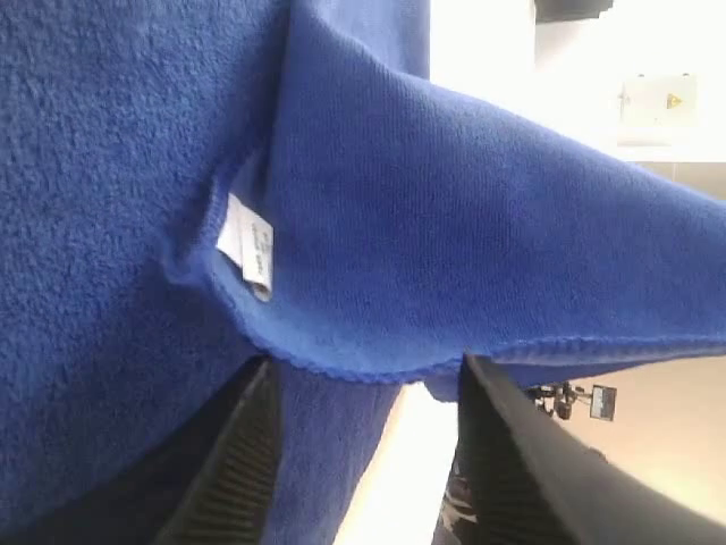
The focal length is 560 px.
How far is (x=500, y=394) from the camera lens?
0.338 ft

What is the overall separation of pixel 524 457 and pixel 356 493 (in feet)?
0.756

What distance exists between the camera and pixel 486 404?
0.357 feet

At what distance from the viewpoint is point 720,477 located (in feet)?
7.392

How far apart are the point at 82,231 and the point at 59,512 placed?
52mm

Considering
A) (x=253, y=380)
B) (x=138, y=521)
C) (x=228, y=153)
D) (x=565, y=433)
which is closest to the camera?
(x=138, y=521)

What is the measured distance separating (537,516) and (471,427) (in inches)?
1.33

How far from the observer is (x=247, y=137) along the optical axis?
0.490ft

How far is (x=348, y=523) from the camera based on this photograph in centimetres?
28.9

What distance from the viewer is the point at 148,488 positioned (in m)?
0.071

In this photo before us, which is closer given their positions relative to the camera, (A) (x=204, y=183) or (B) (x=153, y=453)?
(B) (x=153, y=453)

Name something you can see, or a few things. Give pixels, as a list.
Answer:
- white label (250, 244)

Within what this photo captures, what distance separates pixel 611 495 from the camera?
0.068 m

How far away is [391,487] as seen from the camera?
363mm

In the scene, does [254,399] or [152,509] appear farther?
[254,399]

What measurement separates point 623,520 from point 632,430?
267.5 centimetres

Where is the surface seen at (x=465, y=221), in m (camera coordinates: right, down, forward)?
(0.028, -0.007, 0.147)

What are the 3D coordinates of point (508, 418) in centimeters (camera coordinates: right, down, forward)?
(2.5, 2.9, 9.7)
